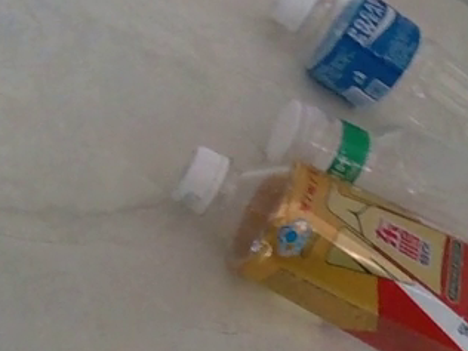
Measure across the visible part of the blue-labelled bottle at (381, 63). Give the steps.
Physical span ≈ 6.3 cm
Edges: (353, 106), (410, 21)
Span in the image = √((410 - 353)² + (106 - 21)²) = 102 px
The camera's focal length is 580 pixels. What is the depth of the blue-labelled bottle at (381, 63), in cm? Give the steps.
Depth = focal length · physical span / span in the image = 580 · 6.3 / 102 = 35.8 cm
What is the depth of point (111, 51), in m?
0.334
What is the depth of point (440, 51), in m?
0.371
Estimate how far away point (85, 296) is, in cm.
27.0
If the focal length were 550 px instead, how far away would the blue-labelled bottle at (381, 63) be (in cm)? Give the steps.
Depth = focal length · physical span / span in the image = 550 · 6.3 / 102 = 34.0 cm
